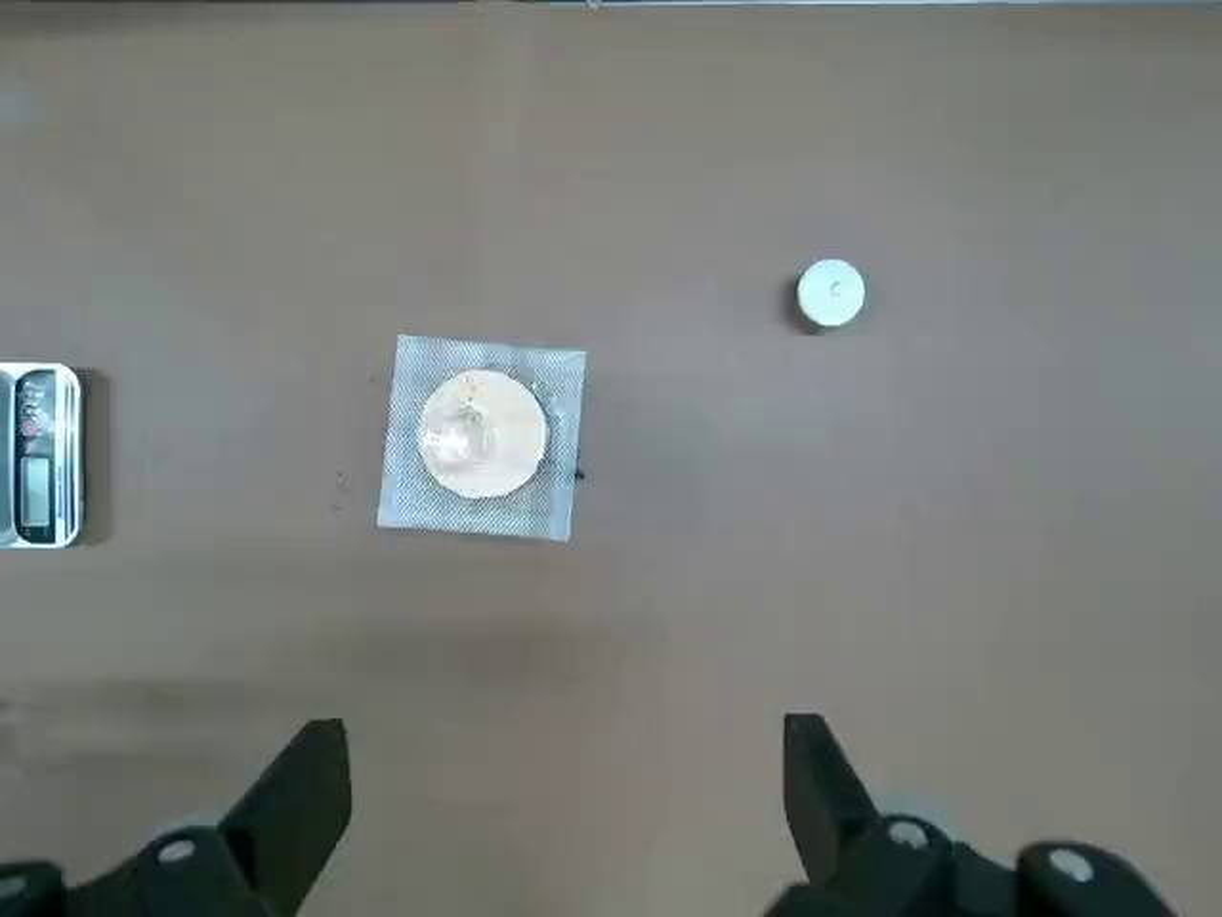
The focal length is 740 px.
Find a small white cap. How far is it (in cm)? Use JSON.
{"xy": [833, 285], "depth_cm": 58.2}
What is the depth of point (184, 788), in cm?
61.6
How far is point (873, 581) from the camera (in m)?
0.616
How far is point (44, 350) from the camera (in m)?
0.613
